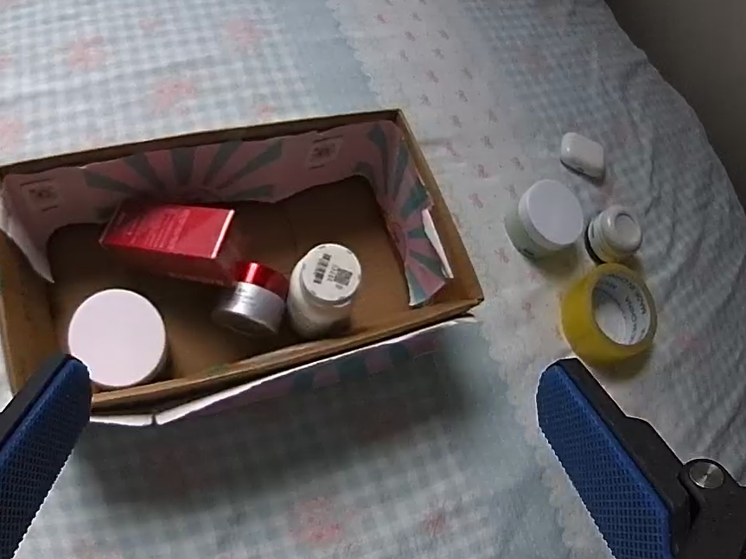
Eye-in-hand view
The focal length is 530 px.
- larger camera distance the white lid at pixel [117, 333] or the cardboard box at pixel [352, 177]: The cardboard box.
- which farther the small red box at pixel [175, 239] or the yellow tape roll at pixel [607, 309]: The yellow tape roll.
- the round jar at pixel [328, 275] depth value: 352 mm.
- the small red box at pixel [175, 239]_width: 55 mm.
- true distance the round jar at pixel [328, 275] to the yellow tape roll at pixel [607, 309]: 315 mm.
